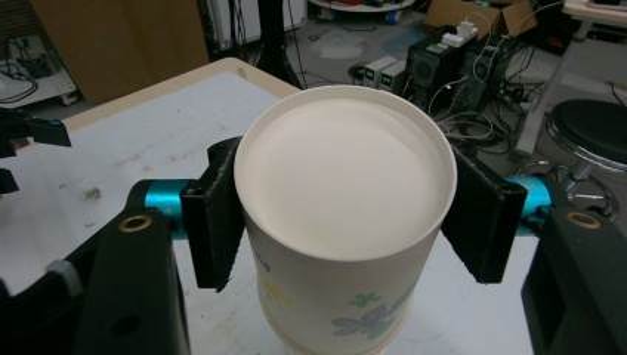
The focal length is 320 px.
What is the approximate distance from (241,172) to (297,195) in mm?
17

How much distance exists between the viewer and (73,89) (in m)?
1.830

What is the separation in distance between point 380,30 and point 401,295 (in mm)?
2873

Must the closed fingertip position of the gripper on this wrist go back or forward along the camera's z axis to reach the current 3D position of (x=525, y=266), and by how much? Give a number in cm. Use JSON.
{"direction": "forward", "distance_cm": 23.8}

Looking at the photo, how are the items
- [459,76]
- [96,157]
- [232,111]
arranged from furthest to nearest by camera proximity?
1. [459,76]
2. [232,111]
3. [96,157]

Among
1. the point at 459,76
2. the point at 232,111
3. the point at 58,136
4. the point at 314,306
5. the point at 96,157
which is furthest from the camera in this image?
the point at 459,76

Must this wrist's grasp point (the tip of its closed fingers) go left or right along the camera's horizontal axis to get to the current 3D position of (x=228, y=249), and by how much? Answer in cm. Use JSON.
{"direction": "left", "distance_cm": 3.2}

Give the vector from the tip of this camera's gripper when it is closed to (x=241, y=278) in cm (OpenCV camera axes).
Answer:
(-8.4, 10.1, 22.8)

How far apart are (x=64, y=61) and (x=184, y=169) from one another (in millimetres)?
1687

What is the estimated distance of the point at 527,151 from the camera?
1.368 meters

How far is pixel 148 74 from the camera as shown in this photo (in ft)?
6.108

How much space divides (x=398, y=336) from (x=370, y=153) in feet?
0.861

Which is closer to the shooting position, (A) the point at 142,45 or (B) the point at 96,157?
(B) the point at 96,157

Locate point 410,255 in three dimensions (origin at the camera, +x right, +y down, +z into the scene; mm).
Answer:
(24, 19, 79)

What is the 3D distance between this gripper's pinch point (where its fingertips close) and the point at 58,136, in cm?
37.2

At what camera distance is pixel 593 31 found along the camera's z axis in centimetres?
139.4

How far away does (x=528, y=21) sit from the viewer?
7.256ft

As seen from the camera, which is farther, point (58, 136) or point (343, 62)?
point (343, 62)

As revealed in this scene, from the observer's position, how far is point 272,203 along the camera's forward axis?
0.086m

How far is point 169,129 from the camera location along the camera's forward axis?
0.535 meters

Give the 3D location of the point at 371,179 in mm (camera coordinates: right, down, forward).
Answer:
(17, 1, 91)

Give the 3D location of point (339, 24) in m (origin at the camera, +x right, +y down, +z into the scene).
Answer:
(0.225, -1.309, 2.748)

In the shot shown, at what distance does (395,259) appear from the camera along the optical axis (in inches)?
2.99

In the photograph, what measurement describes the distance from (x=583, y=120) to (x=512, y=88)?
3.269ft

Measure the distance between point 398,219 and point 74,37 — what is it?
2.043 metres

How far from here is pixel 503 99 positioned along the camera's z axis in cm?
176.6

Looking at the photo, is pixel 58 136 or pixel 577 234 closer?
pixel 577 234
